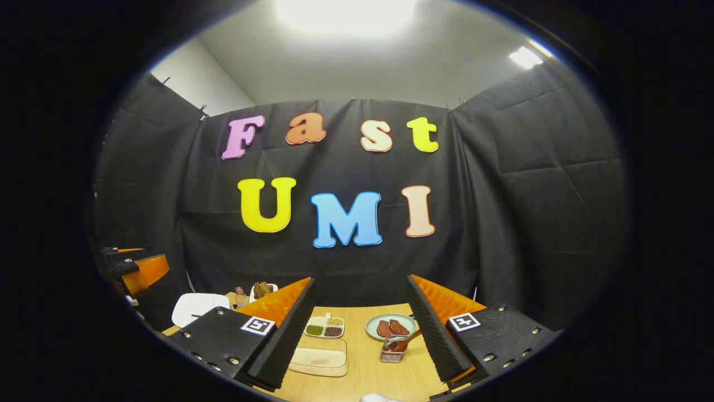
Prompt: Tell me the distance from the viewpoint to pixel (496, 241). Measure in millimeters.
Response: The depth is 704 mm.

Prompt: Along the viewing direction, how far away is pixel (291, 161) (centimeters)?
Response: Roughly 87.9 cm.

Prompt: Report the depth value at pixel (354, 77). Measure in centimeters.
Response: 167.4 cm.

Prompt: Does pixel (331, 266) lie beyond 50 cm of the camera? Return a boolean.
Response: True

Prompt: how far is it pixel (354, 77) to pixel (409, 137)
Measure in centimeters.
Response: Approximately 149.4 cm.

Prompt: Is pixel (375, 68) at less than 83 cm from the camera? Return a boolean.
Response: False

